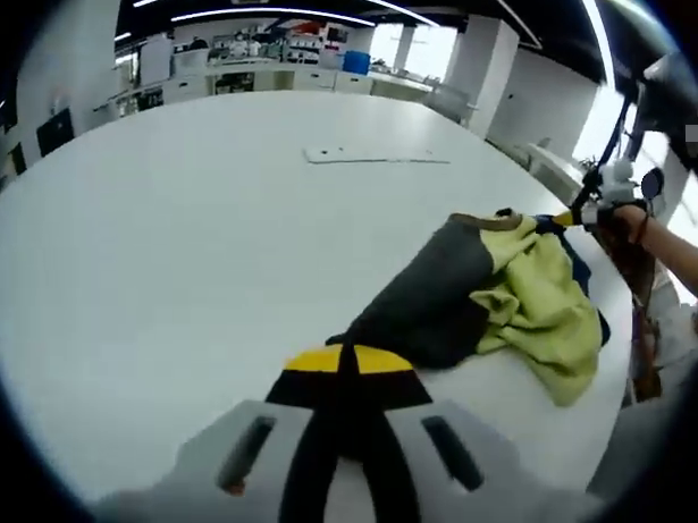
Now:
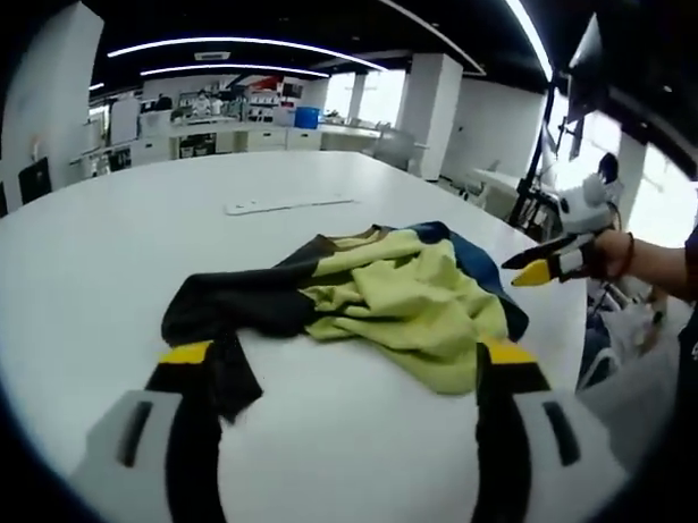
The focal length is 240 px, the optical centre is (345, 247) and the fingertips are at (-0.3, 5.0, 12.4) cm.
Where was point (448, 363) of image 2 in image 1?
[572, 376]
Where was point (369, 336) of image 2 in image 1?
[522, 347]
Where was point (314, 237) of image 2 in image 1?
[450, 216]
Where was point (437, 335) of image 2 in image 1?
[575, 349]
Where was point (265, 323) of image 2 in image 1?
[446, 336]
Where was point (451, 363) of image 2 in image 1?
[574, 376]
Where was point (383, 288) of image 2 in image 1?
[542, 297]
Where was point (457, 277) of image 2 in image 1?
[570, 280]
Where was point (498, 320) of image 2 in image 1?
[598, 332]
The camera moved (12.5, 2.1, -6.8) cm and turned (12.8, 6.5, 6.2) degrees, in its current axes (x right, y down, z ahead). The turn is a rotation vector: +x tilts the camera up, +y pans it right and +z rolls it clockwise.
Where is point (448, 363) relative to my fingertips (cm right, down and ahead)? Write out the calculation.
Same point in image 1: (572, 376)
Lens distortion: too large to triangulate
Estimated depth ≈ 18.9 cm
Right of the camera ≈ 9.5 cm
Down from the camera ≈ 10.7 cm
Offset = (right, down, depth) − fingertips = (9.5, 10.7, 18.9) − (-0.3, 5.0, 12.4) = (9.8, 5.7, 6.5) cm
Between the fingers? no
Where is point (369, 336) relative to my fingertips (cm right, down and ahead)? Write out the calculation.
Same point in image 1: (522, 347)
Lens distortion: too large to triangulate
Estimated depth ≈ 21.4 cm
Right of the camera ≈ 2.2 cm
Down from the camera ≈ 8.3 cm
Offset = (right, down, depth) − fingertips = (2.2, 8.3, 21.4) − (-0.3, 5.0, 12.4) = (2.5, 3.3, 9.0) cm
Between the fingers? no
